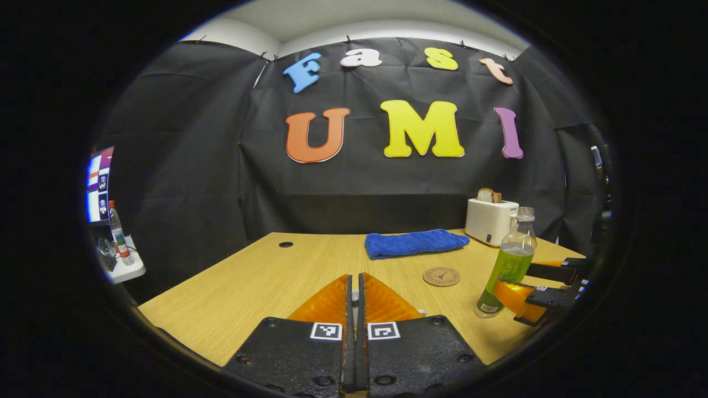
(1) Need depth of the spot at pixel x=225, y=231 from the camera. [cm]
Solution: 65.2
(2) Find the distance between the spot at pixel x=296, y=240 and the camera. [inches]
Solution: 24.8
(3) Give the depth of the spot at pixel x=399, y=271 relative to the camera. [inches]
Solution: 15.3
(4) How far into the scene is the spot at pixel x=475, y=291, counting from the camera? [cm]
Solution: 24.5
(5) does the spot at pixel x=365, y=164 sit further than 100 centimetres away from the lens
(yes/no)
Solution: No.
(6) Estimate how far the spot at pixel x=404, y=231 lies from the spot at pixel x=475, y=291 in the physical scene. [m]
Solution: 0.446
